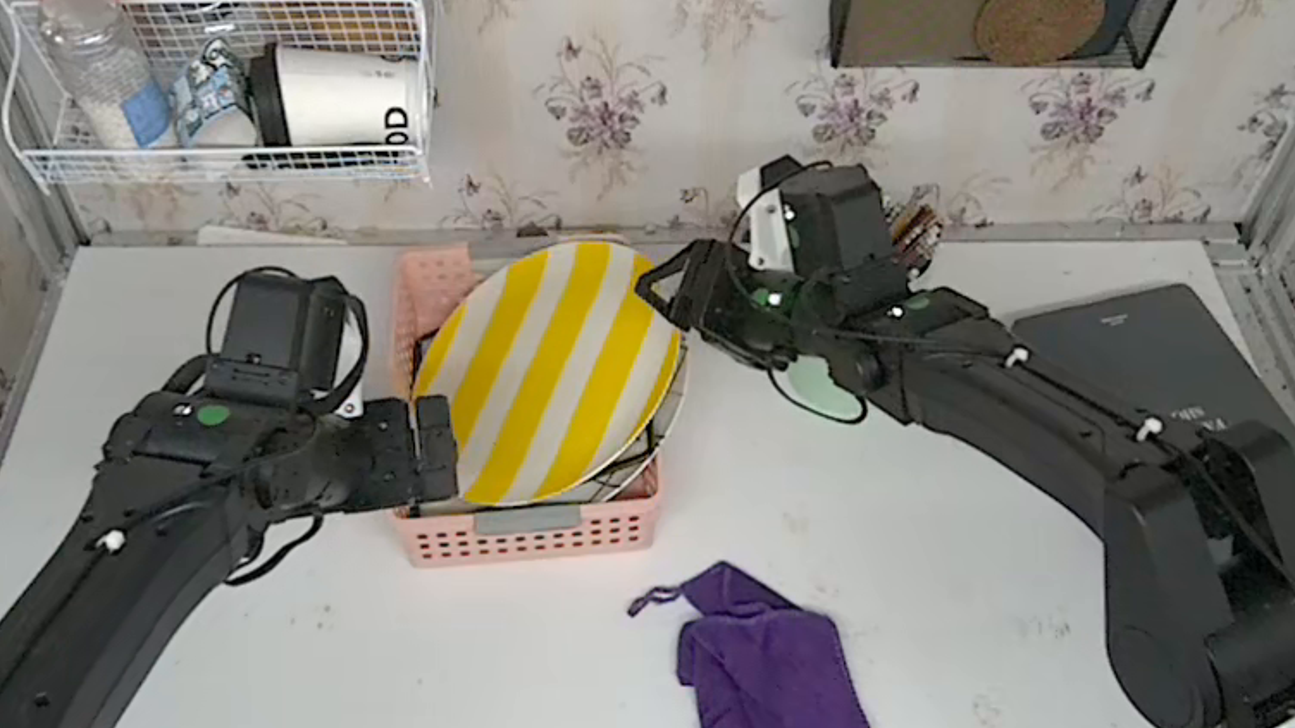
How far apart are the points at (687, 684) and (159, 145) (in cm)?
56.9
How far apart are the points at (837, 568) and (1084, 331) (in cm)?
32.3
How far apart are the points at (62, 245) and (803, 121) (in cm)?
73.0
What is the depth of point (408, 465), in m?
0.76
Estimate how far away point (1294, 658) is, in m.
0.57
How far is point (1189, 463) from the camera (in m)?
0.57
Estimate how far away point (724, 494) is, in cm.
105.9
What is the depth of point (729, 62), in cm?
113.7
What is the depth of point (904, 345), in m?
0.73
